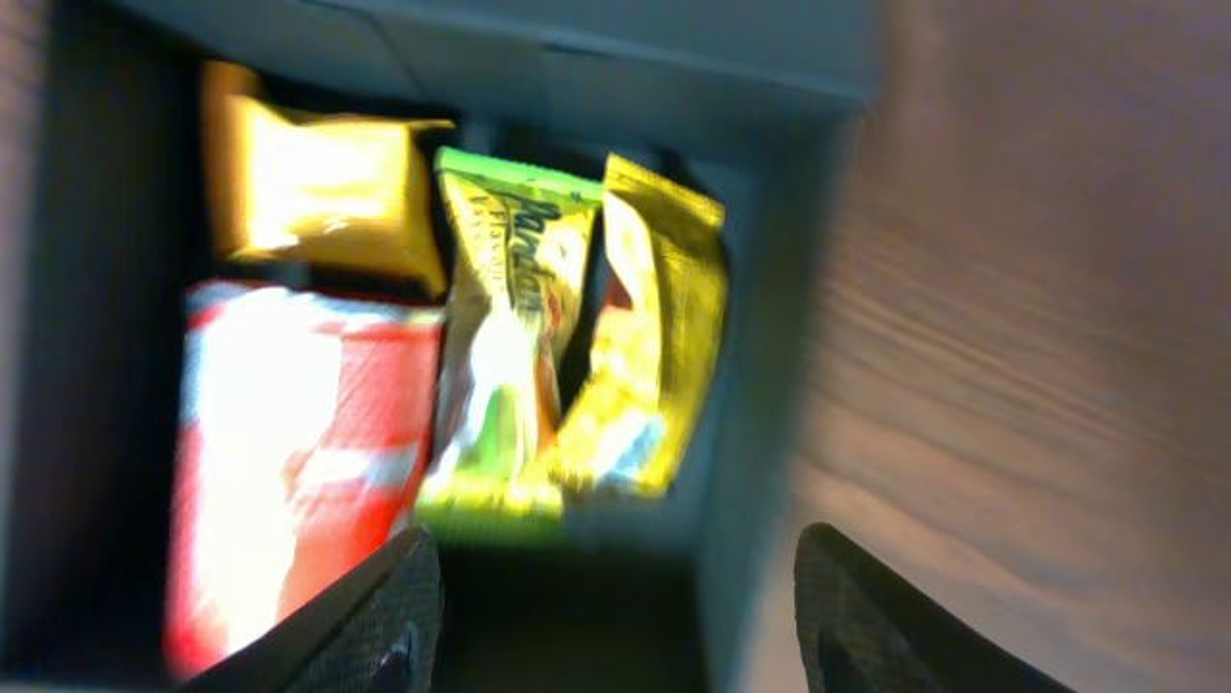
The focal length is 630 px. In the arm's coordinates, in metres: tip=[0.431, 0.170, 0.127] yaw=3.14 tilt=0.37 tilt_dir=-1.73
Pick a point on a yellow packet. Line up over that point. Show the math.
Yellow packet: at (318, 176)
Spot straight below the gripper: (591, 436)
Gap right in the picture ≈ -0.082 m
Gap up in the picture ≈ 0.079 m
Picture right, in the arm's axes = (cos(yaw), sin(yaw)) = (cos(3.14), sin(3.14)) = (-1.000, 0.002)
Picture up, in the arm's axes = (-sin(yaw), cos(yaw)) = (-0.002, -1.000)
Move = gap right × picture right + gap up × picture up = -0.082 × (-1.000, 0.002) + 0.079 × (-0.002, -1.000) = (0.082, -0.079) m
New position = tip + move = (0.431, 0.170) + (0.082, -0.079) = (0.513, 0.091) m
Distance to move = √(0.082² + (-0.079)²) = 0.114 m
Lined up before moving (within 0.02 m)? 0.114 ≥ 0.02, so no
